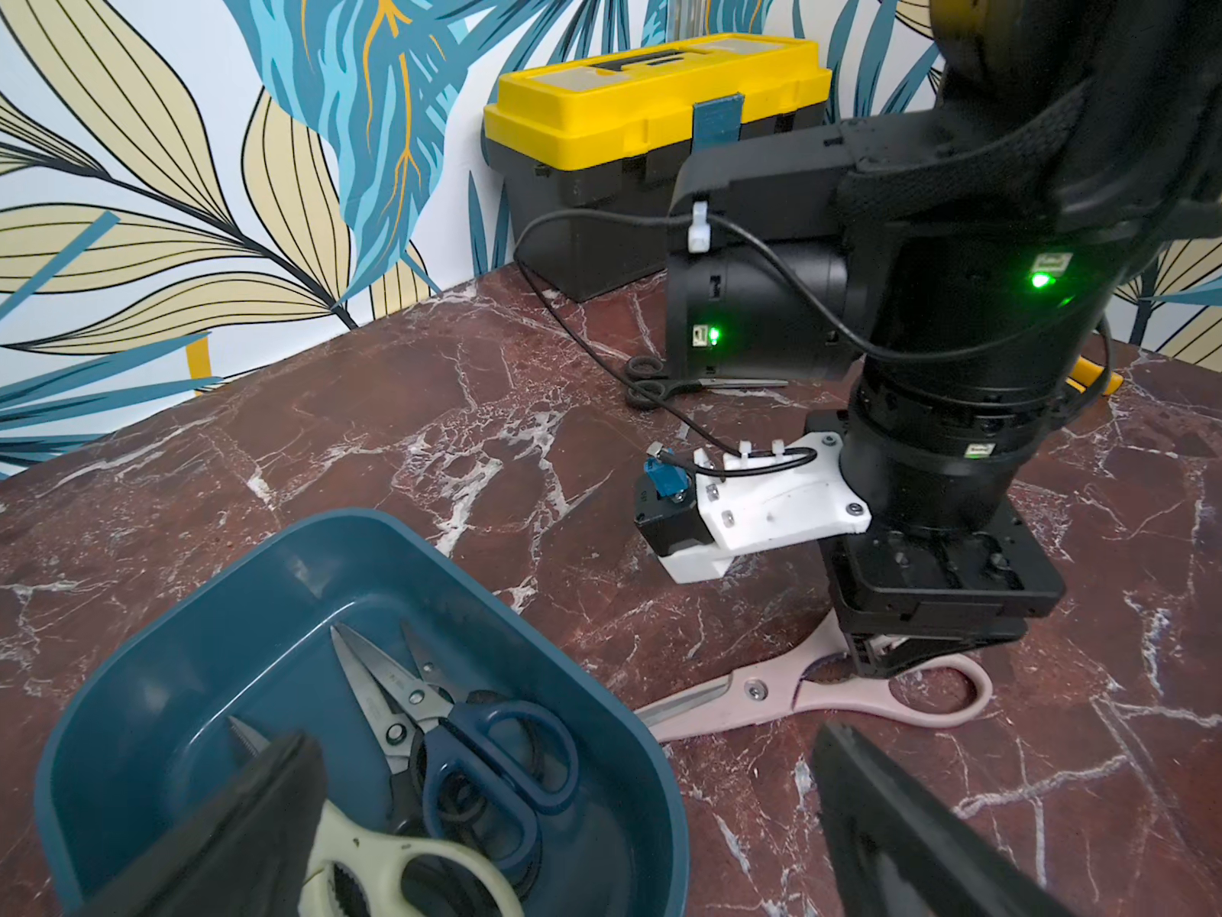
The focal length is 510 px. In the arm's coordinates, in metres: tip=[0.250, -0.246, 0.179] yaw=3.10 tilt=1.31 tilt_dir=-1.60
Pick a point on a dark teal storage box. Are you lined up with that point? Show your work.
Dark teal storage box: pixel (167, 635)
Going straight down, the gripper lands: below the image
Gap right in the image: about -0.195 m
Gap up in the image: about 0.092 m
Image right, in the arm's axes = (cos(yaw), sin(yaw)) = (cos(3.10), sin(3.10)) = (-0.999, 0.042)
Image up, in the arm's axes = (-sin(yaw), cos(yaw)) = (-0.042, -0.999)
Move = gap right * image right + gap up * image up = -0.195 * (-0.999, 0.042) + 0.092 * (-0.042, -0.999) = (0.191, -0.100) m
Goal = tip + move = (0.250, -0.246) + (0.191, -0.100) = (0.441, -0.346) m
Length of the move = sqrt(0.191^2 + (-0.100)^2) = 0.216 m
Lined up (within 0.02 m)? 0.216 >= 0.02, so no
